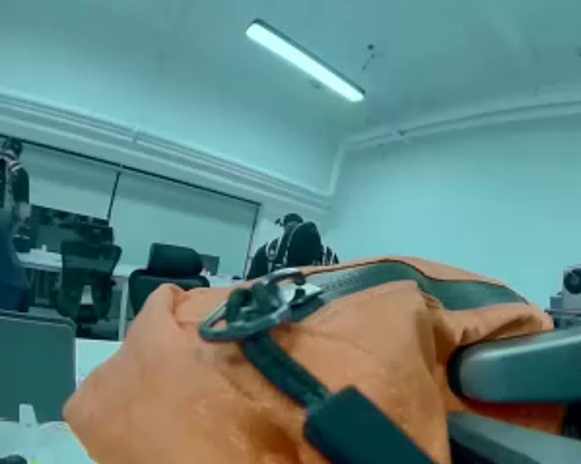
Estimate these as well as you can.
Looking at the spot at (249, 131) and the spot at (269, 226), what sits nearer the lens is the spot at (249, 131).
distance from the spot at (533, 350) to the spot at (267, 228) is roughly three hundred ninety-five centimetres
Measured from the camera, the spot at (222, 195) is three hundred eighty-eight centimetres away.
From the viewpoint of this photo, the spot at (267, 228) is four hundred one centimetres away.
The estimated depth of the spot at (471, 152) from the camera is two hundred forty-one centimetres.
The spot at (257, 222) sits four hundred one centimetres from the camera.
The spot at (533, 350) sits seven centimetres from the camera.
